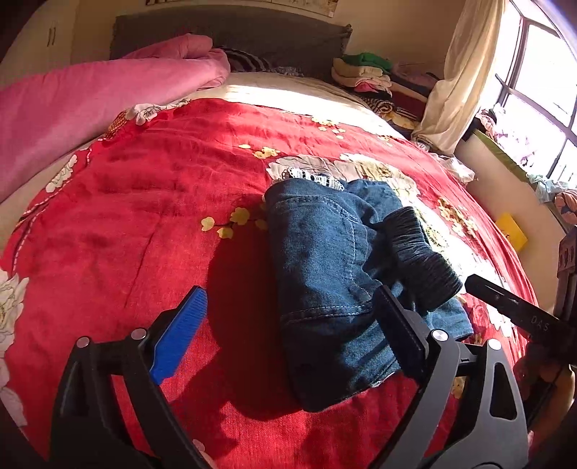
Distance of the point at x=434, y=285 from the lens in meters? 0.125
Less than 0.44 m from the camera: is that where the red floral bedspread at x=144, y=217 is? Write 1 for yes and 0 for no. 1
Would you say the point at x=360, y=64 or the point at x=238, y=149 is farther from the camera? point at x=360, y=64
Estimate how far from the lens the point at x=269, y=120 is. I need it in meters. 0.426
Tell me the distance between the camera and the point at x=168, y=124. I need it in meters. 0.339
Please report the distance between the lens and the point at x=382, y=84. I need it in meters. 1.275
